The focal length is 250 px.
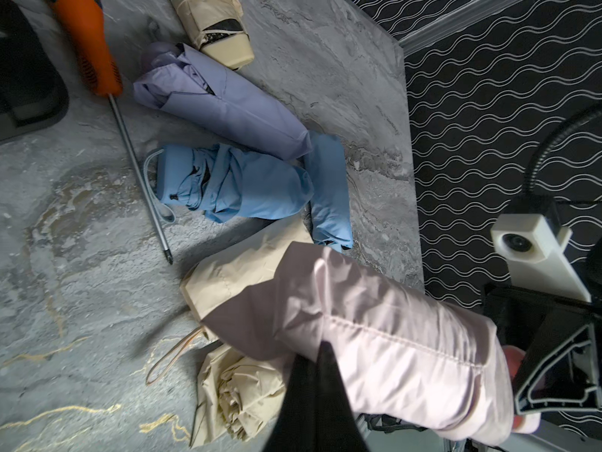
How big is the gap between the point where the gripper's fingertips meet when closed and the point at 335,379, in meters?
0.02

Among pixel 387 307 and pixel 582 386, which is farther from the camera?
pixel 582 386

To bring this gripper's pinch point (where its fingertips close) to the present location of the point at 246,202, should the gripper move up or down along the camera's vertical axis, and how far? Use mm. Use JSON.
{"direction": "up", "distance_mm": 70}

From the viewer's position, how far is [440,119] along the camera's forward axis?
68.2cm

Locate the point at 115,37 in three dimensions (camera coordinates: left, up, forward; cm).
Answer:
(16.5, 15.8, 23.1)

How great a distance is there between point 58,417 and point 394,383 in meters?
0.26

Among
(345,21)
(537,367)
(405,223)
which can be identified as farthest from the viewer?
(405,223)

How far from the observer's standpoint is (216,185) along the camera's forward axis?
24.7cm

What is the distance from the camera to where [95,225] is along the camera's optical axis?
0.733ft

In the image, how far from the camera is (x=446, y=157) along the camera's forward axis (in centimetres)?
68.4

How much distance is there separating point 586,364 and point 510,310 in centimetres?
5.4

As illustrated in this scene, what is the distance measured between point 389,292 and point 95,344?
246 millimetres

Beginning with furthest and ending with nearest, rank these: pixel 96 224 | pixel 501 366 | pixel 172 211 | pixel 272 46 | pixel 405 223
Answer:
1. pixel 405 223
2. pixel 272 46
3. pixel 172 211
4. pixel 96 224
5. pixel 501 366

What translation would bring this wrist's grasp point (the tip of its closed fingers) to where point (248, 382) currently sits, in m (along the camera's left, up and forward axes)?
(0.060, -0.103, 0.174)

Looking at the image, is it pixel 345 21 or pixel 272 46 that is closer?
pixel 272 46

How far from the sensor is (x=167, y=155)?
231 mm

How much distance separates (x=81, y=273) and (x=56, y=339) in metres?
0.05

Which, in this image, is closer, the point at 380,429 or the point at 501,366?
the point at 501,366

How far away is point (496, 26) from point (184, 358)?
34.80 inches

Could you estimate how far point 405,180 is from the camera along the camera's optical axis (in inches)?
26.10

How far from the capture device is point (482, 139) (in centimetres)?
61.5

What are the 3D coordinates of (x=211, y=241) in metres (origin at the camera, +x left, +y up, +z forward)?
(0.099, -0.015, 0.292)

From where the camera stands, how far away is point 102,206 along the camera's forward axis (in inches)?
8.93

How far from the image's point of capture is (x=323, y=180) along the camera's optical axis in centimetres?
36.8

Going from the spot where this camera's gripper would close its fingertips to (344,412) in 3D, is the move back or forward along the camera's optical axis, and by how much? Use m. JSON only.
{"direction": "back", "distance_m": 0.034}

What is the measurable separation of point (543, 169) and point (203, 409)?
30.22 inches

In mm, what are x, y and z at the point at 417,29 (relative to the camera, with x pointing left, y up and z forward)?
(-317, 497, 640)
